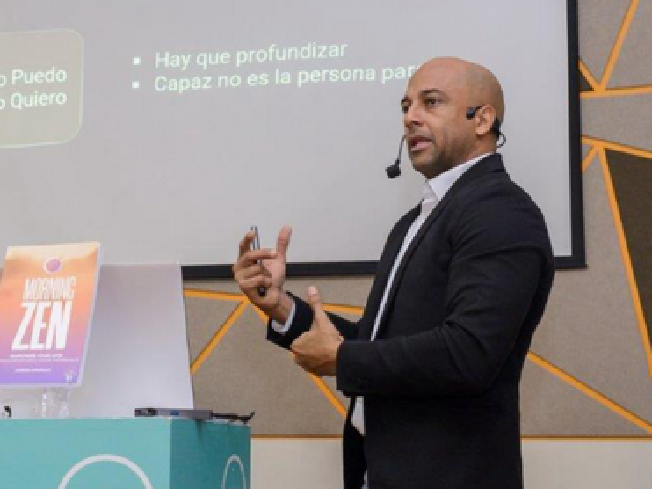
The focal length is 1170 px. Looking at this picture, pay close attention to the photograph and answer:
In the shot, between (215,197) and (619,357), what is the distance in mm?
1324

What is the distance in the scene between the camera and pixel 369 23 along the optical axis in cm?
366

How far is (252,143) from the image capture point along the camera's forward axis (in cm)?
370

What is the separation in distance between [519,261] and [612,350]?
1.35 metres

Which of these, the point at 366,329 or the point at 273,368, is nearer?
the point at 366,329

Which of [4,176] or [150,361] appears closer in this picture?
[150,361]

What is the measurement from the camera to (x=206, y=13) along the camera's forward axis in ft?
12.5

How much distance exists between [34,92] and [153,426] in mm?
2101

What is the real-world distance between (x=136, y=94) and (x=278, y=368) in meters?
1.01

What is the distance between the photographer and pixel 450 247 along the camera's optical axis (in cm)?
225

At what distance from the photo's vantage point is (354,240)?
141 inches

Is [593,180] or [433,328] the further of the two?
[593,180]

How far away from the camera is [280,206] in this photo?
12.0ft

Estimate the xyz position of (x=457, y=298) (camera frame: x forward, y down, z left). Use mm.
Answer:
(2137, 98, -240)

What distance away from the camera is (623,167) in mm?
3450

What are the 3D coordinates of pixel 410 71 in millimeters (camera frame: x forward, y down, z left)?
(3607, -533, -260)

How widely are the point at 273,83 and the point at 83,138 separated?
0.65 meters

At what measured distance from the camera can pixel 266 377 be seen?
3628 millimetres

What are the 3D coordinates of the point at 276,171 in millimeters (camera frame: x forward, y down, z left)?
(3670, -229, 154)

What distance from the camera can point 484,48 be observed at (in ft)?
11.7

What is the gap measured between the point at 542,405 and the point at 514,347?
1244 mm
